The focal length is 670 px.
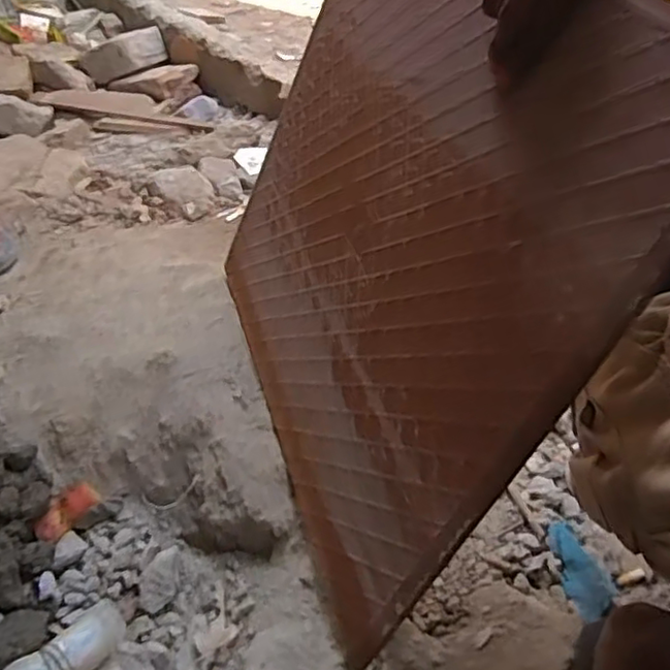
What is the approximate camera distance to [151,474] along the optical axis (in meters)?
0.67

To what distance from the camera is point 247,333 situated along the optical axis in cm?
75.4

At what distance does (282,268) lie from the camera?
0.68 m

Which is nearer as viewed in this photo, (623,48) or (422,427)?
(623,48)

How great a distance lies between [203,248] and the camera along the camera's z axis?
3.021 feet

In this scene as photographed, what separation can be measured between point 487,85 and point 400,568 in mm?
333

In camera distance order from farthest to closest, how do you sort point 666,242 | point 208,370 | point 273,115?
point 273,115, point 208,370, point 666,242

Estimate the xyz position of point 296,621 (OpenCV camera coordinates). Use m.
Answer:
(-0.030, 0.233, 0.575)

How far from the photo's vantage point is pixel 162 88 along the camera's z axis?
1321 millimetres

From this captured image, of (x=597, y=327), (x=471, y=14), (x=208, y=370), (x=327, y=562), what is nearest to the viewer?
(x=597, y=327)

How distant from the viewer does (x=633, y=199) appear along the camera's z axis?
319 millimetres

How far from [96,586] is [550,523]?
413 millimetres

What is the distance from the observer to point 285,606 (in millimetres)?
589

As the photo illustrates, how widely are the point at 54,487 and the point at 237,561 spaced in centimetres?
18.7

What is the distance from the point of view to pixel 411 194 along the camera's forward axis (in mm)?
491

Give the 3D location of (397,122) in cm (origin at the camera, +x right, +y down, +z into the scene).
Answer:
(5.0, -16.9, 51.2)

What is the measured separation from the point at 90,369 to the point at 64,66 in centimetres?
88.1

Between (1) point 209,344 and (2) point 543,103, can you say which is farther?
(1) point 209,344

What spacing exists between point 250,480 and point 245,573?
8.3cm

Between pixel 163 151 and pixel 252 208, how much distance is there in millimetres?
480

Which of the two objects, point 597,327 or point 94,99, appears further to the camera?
point 94,99

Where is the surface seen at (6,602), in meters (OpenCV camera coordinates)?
(-0.261, 0.211, 0.572)

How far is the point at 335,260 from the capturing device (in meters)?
0.59
